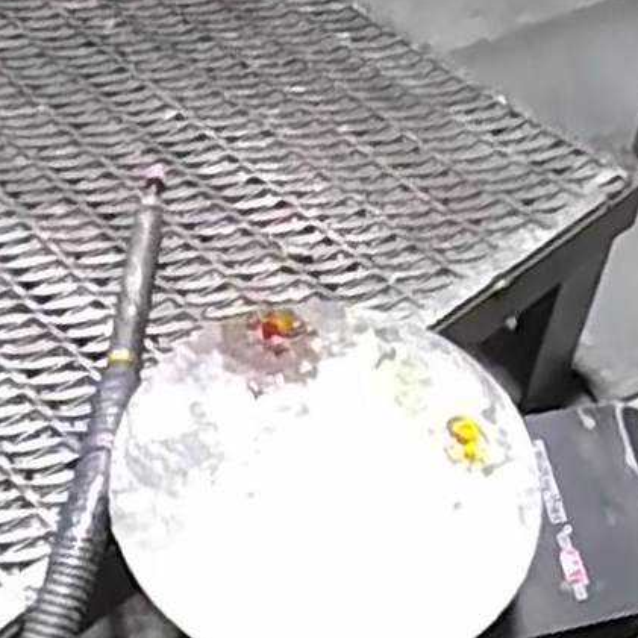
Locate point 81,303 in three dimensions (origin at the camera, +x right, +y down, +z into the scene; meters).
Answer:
(-0.120, -0.008, 0.560)

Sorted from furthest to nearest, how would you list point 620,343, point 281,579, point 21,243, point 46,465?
point 620,343
point 21,243
point 46,465
point 281,579

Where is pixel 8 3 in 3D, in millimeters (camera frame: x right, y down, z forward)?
(-201, -203, 700)

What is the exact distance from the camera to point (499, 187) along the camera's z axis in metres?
0.622

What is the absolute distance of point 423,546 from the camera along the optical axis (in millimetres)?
437

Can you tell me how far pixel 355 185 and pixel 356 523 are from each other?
0.771 ft

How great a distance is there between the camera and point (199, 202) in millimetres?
604

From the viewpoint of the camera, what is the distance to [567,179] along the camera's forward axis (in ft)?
2.036

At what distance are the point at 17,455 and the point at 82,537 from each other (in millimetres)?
71

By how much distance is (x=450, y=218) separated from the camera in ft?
1.985

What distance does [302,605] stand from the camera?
16.46 inches

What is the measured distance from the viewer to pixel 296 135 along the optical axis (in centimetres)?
64.0

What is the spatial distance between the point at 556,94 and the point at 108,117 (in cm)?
44.8

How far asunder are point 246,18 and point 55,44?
0.403 ft

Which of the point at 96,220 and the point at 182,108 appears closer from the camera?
the point at 96,220

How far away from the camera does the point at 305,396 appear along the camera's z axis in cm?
47.5

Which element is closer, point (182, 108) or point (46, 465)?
point (46, 465)

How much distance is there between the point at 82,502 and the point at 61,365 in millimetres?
97

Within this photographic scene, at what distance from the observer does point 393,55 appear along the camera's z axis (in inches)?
27.13

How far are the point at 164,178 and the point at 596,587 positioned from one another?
0.990 feet

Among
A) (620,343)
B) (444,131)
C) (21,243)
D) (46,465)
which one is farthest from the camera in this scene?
(620,343)

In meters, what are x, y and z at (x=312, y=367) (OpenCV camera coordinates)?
(-0.003, 0.021, 0.488)

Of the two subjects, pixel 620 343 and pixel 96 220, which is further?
pixel 620 343
